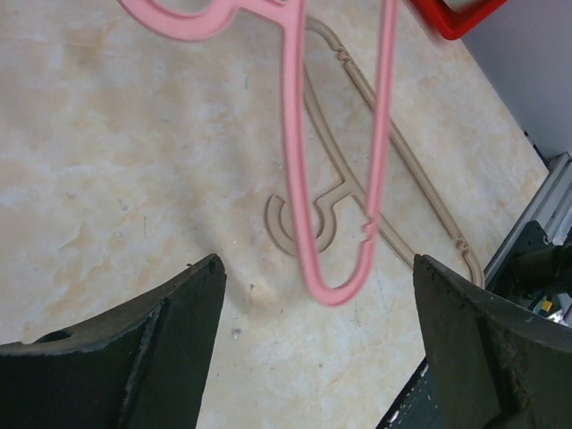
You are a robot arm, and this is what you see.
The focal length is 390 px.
Distance of the spot at (37, 313) from the lens? No need to be exact.
Answer:
Estimated at 29cm.
Distance of the spot at (438, 363) from the lens? No need to be exact.
Answer:
Estimated at 12cm.
Distance of the spot at (222, 147) from the lens? No need to be exact.
Answer:
Estimated at 39cm.
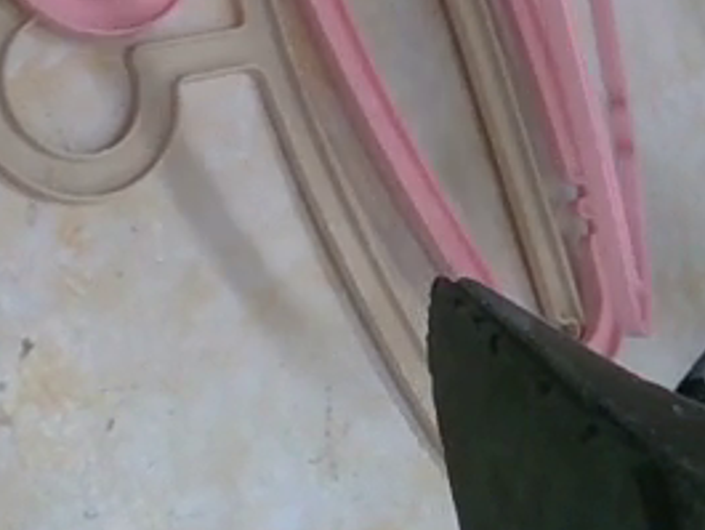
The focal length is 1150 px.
Distance of the spot at (368, 177) from the lens? No need to be exact.
Answer:
Estimated at 44cm.
Distance of the spot at (208, 201) from the lens? No need to be exact.
Answer:
Estimated at 40cm.
Distance of the spot at (701, 169) from the lens? No need to be exact.
Answer:
Estimated at 56cm.
